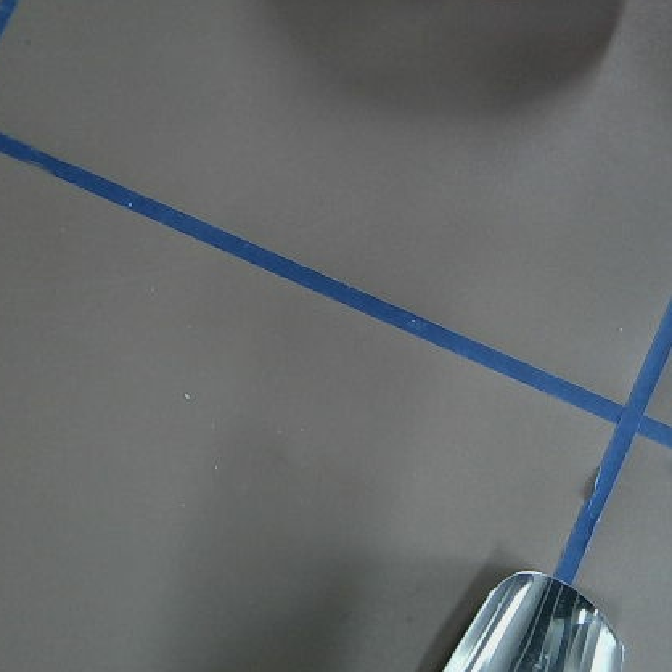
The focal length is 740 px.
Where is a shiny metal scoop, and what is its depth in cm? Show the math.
Pixel: (539, 650)
Opposite edges: (460, 643), (621, 643)
Span in pixels = 621 - 460 = 161 px
Real span ≈ 7.9 cm
Distance = focal length · real span / span in pixels = 740 · 7.9 / 161 = 36.3 cm
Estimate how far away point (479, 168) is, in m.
0.395
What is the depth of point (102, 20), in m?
0.407
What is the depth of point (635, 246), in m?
0.389
